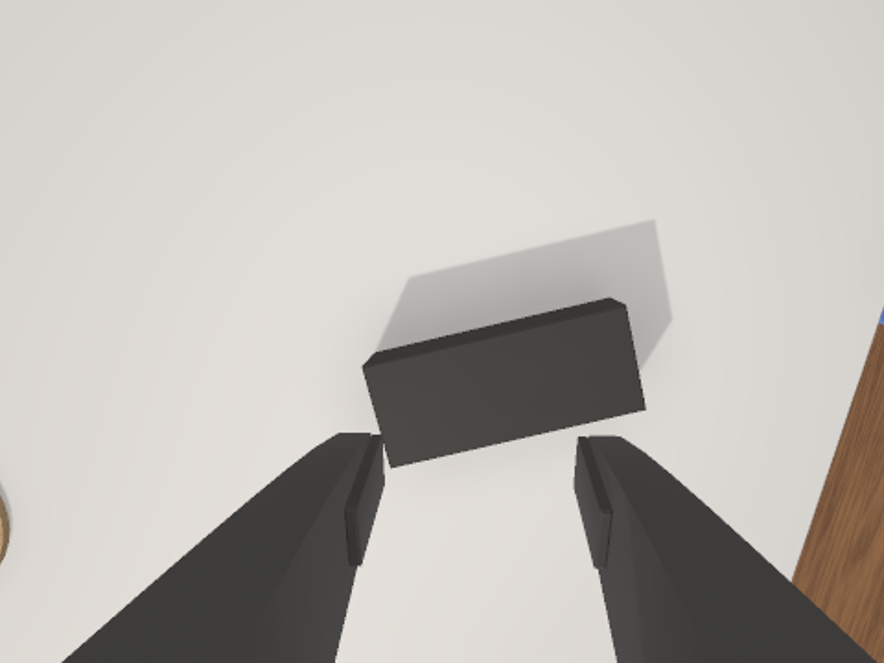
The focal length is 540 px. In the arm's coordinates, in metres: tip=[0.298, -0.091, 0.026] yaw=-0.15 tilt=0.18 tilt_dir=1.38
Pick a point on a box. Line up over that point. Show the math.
Box: at (505, 382)
Where the gripper would land: (479, 355)
Gap right in the image ~ 0.011 m
Gap up in the image ~ -0.012 m
Image right, in the arm's axes = (cos(yaw), sin(yaw)) = (cos(-0.15), sin(-0.15)) = (0.989, -0.149)
Image up, in the arm's axes = (-sin(yaw), cos(yaw)) = (0.149, 0.989)
Move = gap right * image right + gap up * image up = 0.011 * (0.989, -0.149) + (-0.012) * (0.149, 0.989) = (0.009, -0.014) m
New position = tip + move = (0.298, -0.091) + (0.009, -0.014) = (0.307, -0.105) m
Length of the move = sqrt(0.009**2 + (-0.014)**2) = 0.017 m
Lined up already (within 0.02 m)? 0.017 < 0.02, so yes
